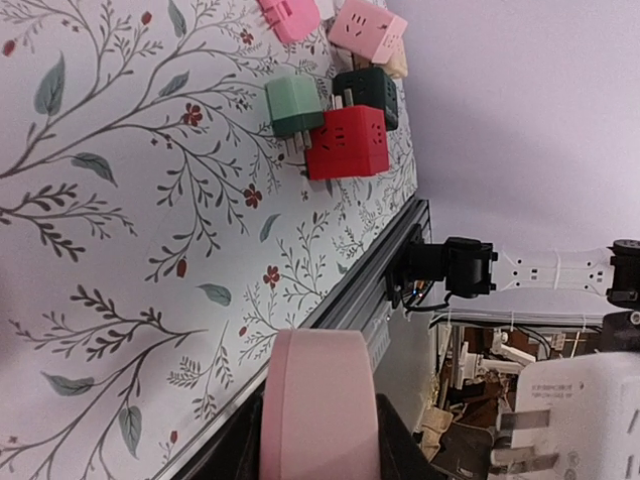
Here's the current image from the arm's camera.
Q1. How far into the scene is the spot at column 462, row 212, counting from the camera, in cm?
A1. 69.4 cm

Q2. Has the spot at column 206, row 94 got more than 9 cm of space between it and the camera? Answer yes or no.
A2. Yes

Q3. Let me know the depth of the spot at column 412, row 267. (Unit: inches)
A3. 21.2 in

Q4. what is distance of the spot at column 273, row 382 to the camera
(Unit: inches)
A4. 3.3 in

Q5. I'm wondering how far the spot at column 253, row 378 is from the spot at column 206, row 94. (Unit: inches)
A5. 7.9 in

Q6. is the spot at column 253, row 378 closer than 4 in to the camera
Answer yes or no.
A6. No

